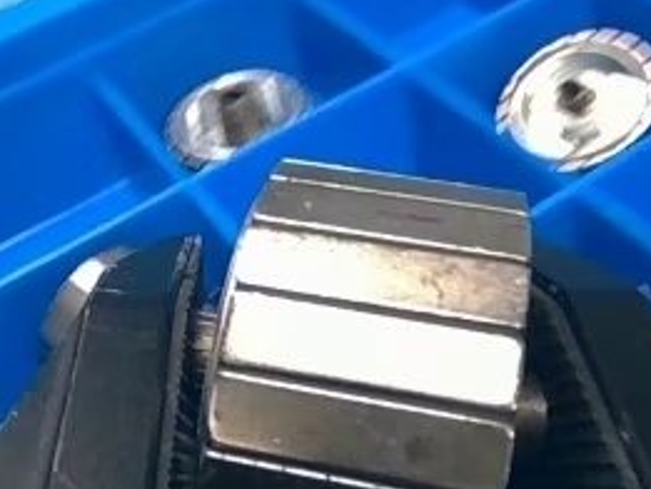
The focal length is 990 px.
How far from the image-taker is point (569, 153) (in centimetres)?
20.2

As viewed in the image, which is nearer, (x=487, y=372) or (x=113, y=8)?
(x=487, y=372)

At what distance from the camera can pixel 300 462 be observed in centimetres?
7.5

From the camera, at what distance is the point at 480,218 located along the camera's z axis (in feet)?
0.280

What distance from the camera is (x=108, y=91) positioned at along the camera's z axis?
0.218 m

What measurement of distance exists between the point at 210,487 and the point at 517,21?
0.168 meters

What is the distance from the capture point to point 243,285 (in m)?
0.081

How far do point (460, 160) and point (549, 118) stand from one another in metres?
0.020

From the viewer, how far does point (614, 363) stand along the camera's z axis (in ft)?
0.249

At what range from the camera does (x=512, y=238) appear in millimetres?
84

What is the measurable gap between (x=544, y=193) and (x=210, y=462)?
5.00 inches

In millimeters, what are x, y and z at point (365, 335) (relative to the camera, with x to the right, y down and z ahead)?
(3, 7, 77)

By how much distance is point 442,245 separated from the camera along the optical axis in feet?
0.270

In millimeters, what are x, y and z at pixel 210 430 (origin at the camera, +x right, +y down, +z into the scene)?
(-9, 14, 76)

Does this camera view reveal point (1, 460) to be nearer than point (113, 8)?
Yes

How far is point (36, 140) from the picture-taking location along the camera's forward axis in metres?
0.217

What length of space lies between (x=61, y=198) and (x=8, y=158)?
0.057 feet

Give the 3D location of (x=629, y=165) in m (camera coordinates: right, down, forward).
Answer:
(0.056, -0.015, 0.189)
